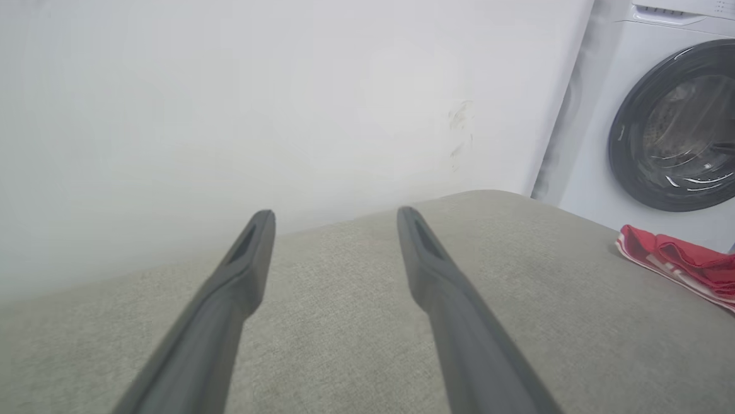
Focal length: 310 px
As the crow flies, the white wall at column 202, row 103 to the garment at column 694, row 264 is 65.0 centimeters.
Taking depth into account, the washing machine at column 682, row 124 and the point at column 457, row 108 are 73.6 centimeters apart.
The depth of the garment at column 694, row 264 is 36.6 centimeters.
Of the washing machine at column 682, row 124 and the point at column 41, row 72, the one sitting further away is the washing machine at column 682, row 124.
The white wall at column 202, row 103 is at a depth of 41.0 centimeters.
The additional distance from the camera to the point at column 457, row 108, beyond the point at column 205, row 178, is 27.9 centimeters.
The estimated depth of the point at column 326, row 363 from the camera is 21.7 centimeters.
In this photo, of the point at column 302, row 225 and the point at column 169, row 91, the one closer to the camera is the point at column 169, row 91.
